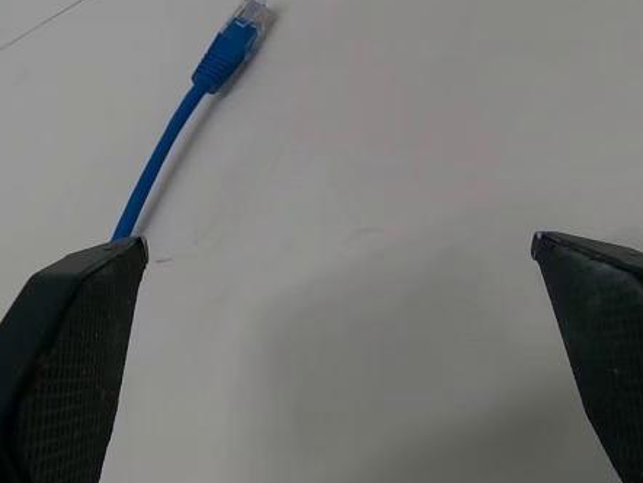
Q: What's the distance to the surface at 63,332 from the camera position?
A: The depth is 0.065 m.
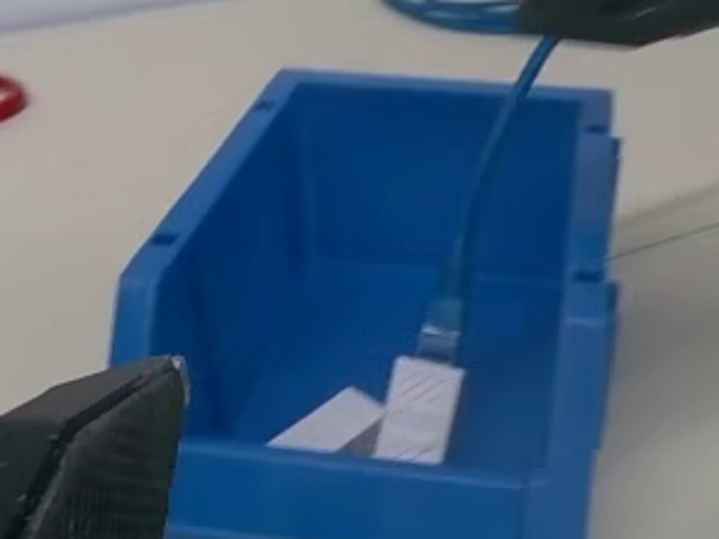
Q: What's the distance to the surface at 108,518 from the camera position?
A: The depth is 0.081 m.
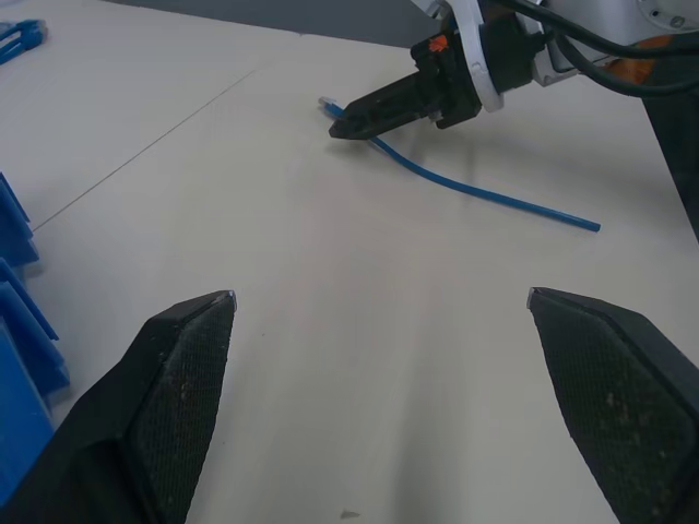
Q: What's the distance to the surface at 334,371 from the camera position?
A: The depth is 0.198 m.
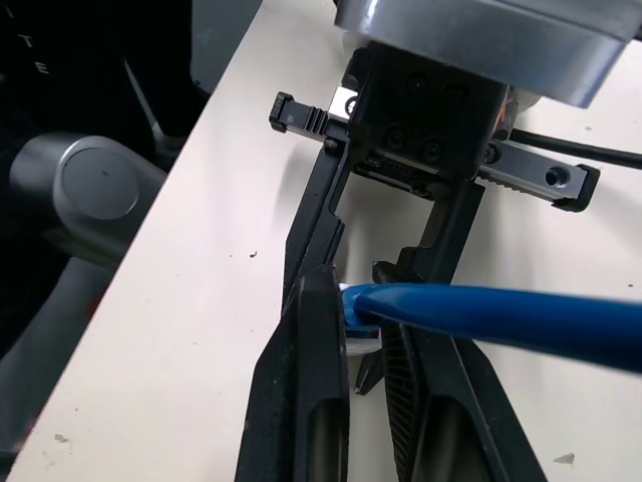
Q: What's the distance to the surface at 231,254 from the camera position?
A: The depth is 0.156 m.
